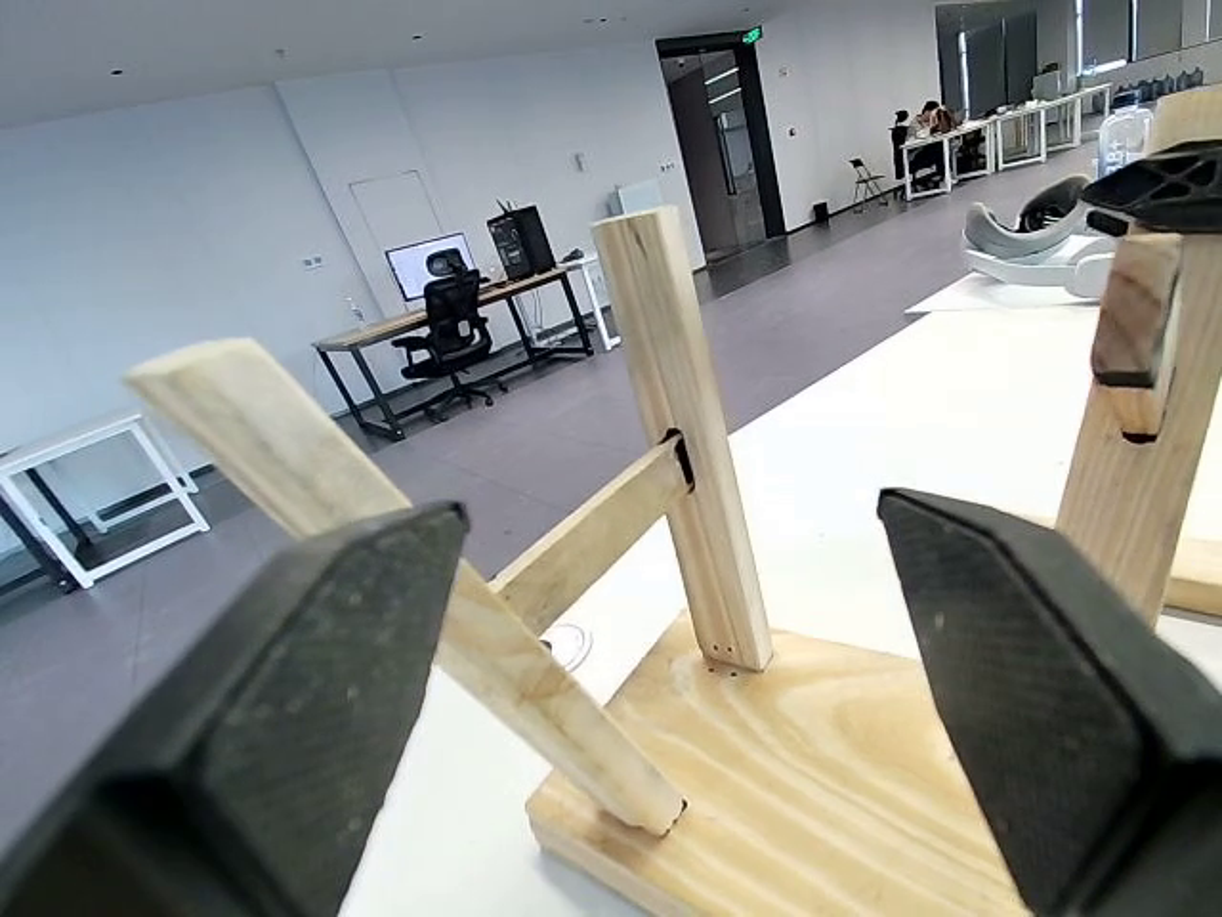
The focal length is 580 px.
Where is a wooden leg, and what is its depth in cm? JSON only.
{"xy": [642, 249], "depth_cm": 20.0}
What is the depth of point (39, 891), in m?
0.04
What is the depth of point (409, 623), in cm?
8.0
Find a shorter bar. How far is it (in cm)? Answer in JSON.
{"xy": [566, 562], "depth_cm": 19.1}
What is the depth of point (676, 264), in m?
0.20
